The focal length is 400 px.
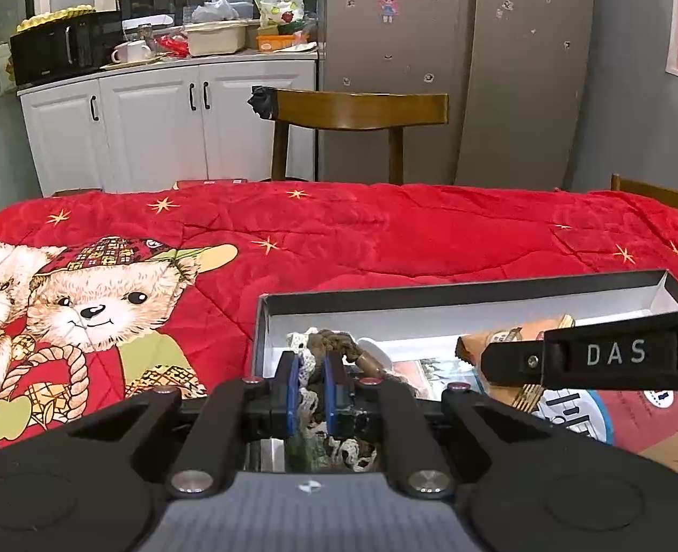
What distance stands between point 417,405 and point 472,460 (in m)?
0.021

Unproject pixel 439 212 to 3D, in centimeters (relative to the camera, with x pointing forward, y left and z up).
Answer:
(38.1, -9.8, 6.1)

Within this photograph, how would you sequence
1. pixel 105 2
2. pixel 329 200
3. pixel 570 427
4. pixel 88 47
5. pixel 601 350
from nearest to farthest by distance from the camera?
pixel 601 350, pixel 570 427, pixel 329 200, pixel 88 47, pixel 105 2

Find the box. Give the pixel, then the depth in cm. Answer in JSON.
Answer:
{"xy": [473, 292], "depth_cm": 23.4}

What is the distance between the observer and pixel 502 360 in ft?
0.491

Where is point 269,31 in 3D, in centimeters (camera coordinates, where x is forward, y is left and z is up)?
(146.0, 28.0, 103.2)

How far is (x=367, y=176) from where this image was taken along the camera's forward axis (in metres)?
1.309

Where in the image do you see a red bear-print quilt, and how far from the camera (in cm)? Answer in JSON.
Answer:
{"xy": [366, 236], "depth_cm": 34.1}

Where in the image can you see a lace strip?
(306, 403)

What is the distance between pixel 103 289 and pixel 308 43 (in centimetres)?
154.1

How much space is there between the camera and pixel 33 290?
0.851 feet

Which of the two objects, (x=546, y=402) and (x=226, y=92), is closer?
(x=546, y=402)

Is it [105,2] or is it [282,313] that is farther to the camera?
[105,2]

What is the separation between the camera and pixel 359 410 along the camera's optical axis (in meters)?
0.100

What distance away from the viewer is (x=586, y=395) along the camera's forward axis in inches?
7.97

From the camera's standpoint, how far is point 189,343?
235 mm

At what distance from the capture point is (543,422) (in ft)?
0.254

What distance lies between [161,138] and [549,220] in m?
1.553

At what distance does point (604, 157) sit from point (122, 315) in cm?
151.0

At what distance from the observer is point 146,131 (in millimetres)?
1471
